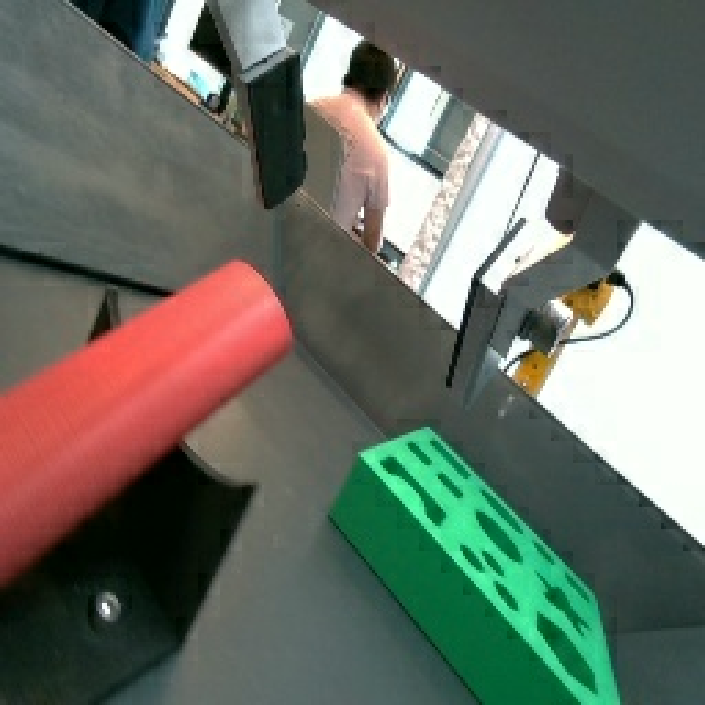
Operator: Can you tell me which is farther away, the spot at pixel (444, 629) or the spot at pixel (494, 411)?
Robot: the spot at pixel (494, 411)
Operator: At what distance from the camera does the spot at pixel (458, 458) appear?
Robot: about 53.4 cm
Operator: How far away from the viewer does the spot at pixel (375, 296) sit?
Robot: about 63.5 cm
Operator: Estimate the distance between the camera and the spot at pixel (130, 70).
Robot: about 47.3 cm
